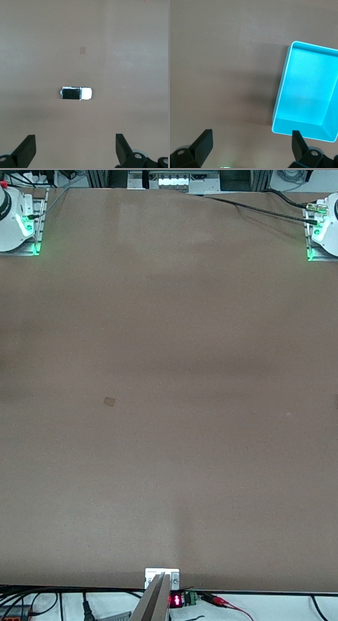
please estimate depth for the point at (183,83)
Answer: 562 millimeters
What is the distance between the camera and the point at (316,61)?
Answer: 502 millimeters
Is the bin at (314,87) less than 900 millimeters from the camera?
Answer: yes
Would you say the point at (244,85) lies more than 400 millimeters from where the camera is?
Answer: yes
The point at (180,14) — depth?
Answer: 499 millimeters
need distance the bin at (314,87) to the point at (244,85)
Answer: 280 millimeters
